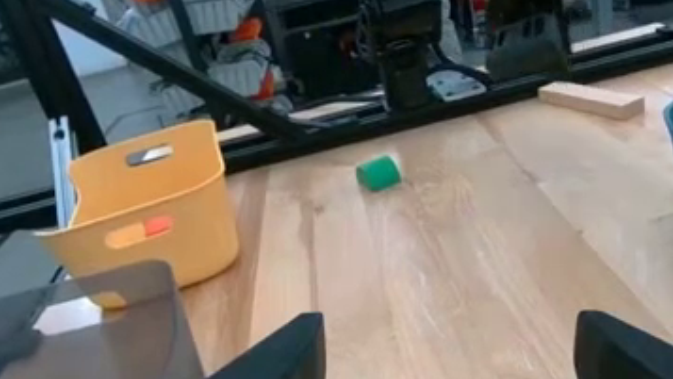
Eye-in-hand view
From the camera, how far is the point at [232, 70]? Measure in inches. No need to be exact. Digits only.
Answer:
111
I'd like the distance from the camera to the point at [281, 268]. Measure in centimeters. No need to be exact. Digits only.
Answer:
47
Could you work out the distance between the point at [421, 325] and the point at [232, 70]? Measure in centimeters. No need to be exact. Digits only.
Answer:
259
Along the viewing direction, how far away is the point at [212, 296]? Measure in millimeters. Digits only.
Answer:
458
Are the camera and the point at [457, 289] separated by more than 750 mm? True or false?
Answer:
False
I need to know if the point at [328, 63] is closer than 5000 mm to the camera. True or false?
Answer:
True
